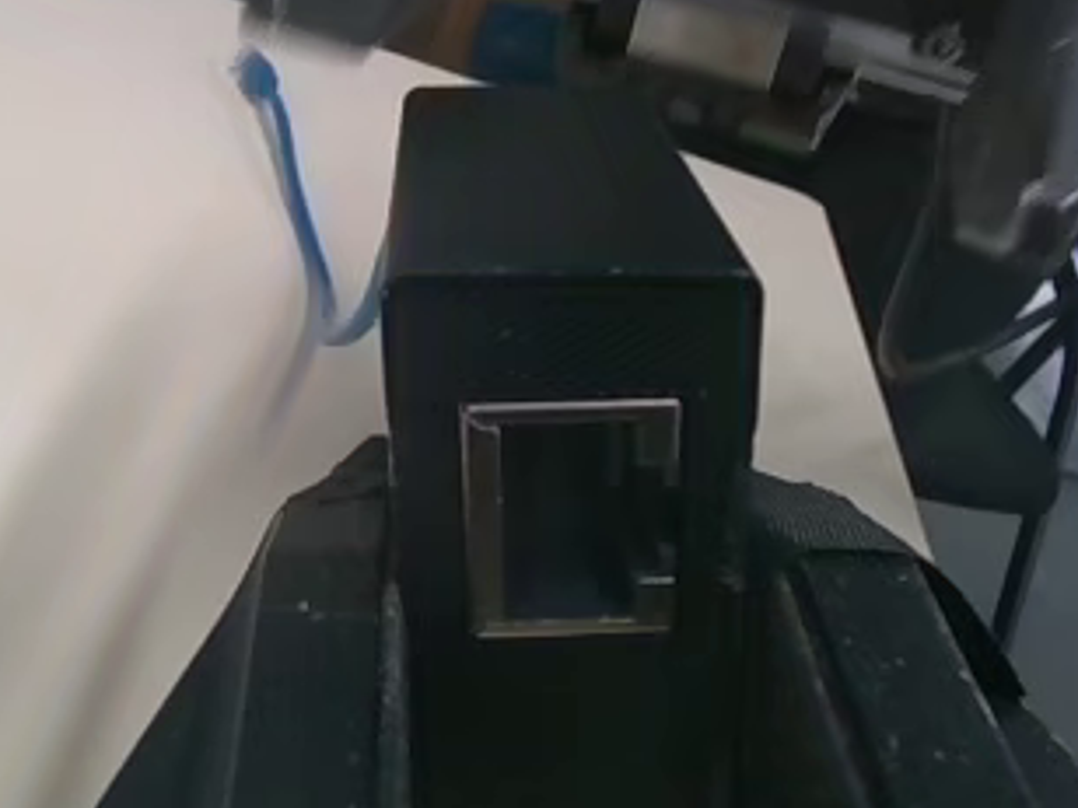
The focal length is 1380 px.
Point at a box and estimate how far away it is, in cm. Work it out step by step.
Pixel: (572, 414)
Endpoints: (400, 589), (733, 589)
Span in the image = 733 − 400 = 333 px
Real span ≈ 1.8 cm
Depth = focal length × real span ÷ span in the image = 1380 × 1.8 ÷ 333 = 7.5 cm
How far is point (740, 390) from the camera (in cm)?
7.4
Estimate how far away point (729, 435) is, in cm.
7.4
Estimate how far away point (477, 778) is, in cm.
8.1
